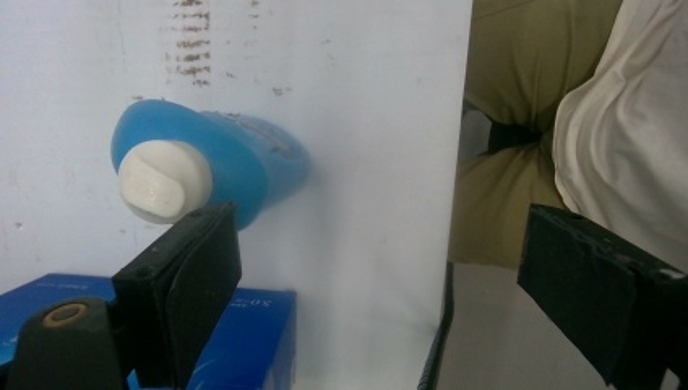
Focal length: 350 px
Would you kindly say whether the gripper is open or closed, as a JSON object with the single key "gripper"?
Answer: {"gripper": "open"}
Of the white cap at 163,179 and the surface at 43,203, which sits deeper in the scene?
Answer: surface at 43,203
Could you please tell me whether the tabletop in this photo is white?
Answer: Yes, the tabletop is white, with some dark marks on it.
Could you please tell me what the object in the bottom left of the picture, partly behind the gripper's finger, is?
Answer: It is a blue box.
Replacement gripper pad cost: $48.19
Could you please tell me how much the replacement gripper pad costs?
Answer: $48.19
